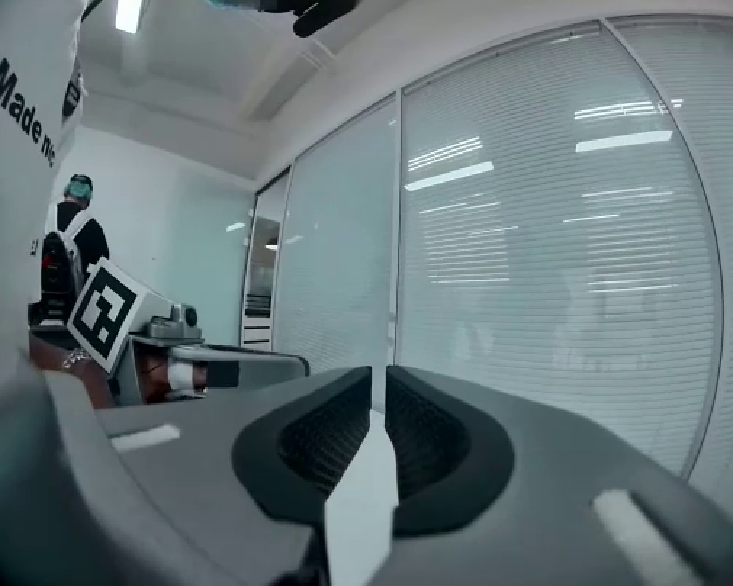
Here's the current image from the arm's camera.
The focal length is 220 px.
Range to point <356, 190>?
Answer: ~1.15 m
Please report the distance between the lens and point <211, 280>.
Answer: ~2.26 m
Which one is farther, camera-wise: point <344, 253> or point <251, 80>?
Answer: point <251, 80>
Which is nearest the camera out of point <240, 110> and point <370, 63>?
Answer: point <370, 63>
Can you measure point <344, 253> to point <251, 80>?
Answer: ~2.65 m
